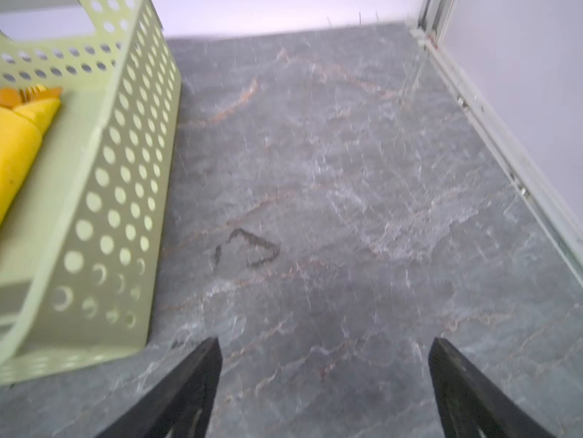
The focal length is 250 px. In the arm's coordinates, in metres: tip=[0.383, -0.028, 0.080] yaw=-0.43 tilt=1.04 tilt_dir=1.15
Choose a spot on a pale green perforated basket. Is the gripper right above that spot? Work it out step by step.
Pale green perforated basket: at (121, 171)
Going straight down, the gripper lands at: (323, 363)
Error right in the image: about -0.117 m
Error up in the image: about 0.089 m
Image right, in the arm's axes = (cos(yaw), sin(yaw)) = (cos(-0.43), sin(-0.43)) = (0.909, -0.417)
Image up, in the arm's axes = (-sin(yaw), cos(yaw)) = (0.417, 0.909)
Move = error right * image right + error up * image up = -0.117 * (0.909, -0.417) + 0.089 * (0.417, 0.909) = (-0.069, 0.130) m
Target = tip + move = (0.383, -0.028) + (-0.069, 0.130) = (0.314, 0.102) m
Length of the move = sqrt((-0.069)^2 + 0.130^2) = 0.147 m
Lined up (within 0.02 m)? 0.147 >= 0.02, so no
